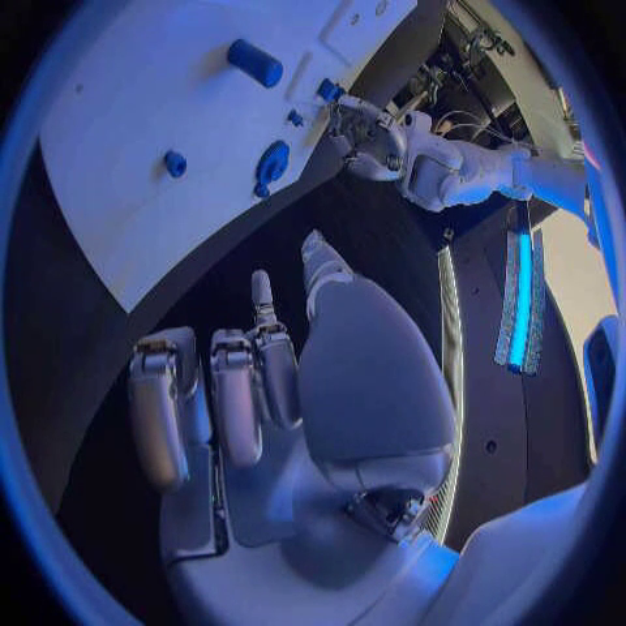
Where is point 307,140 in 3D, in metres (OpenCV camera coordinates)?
(-0.003, -0.248, 0.260)

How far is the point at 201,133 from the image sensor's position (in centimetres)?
9.3

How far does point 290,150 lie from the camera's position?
0.244 m

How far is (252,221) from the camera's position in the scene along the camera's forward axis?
1.105ft

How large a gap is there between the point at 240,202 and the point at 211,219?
58mm

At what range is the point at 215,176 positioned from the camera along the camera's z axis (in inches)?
5.92

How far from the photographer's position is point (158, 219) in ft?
0.377

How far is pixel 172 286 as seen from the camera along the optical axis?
221 mm

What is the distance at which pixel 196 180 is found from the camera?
0.128 m

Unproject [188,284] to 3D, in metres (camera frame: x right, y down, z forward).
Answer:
(-0.211, -0.038, 0.265)

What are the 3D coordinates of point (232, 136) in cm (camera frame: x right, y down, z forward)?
(-7.2, -13.4, 12.6)

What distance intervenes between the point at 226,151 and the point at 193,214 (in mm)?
66

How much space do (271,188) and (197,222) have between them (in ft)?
0.544

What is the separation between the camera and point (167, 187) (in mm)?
99

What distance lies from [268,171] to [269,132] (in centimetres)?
5.1

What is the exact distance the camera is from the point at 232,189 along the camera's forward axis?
7.75 inches

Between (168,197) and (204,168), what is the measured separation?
0.131 ft

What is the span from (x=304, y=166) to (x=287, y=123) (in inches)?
7.00
